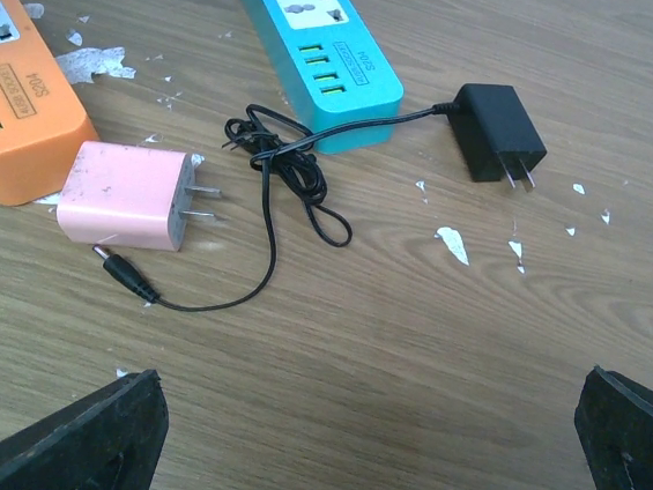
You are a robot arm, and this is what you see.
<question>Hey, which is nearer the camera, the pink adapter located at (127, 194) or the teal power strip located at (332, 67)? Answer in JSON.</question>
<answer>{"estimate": "pink adapter"}</answer>
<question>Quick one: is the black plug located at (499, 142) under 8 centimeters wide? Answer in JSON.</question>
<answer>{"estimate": true}</answer>
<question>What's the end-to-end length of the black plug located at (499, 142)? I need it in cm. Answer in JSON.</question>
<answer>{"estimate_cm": 5.6}</answer>
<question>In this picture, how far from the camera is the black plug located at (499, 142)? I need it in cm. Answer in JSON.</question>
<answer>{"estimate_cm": 23.0}</answer>
